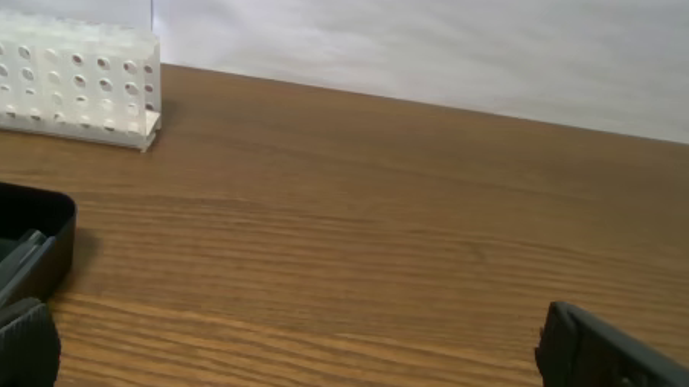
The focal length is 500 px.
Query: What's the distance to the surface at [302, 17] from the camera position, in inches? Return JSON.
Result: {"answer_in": 22.9}
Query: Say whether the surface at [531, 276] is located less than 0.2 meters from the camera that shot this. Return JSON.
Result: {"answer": false}
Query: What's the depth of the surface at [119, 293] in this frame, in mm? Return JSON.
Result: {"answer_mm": 306}
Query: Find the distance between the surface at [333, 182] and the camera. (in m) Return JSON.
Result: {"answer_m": 0.458}
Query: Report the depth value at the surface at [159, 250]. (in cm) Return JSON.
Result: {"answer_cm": 34.4}
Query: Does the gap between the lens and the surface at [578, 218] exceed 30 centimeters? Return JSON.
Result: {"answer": true}
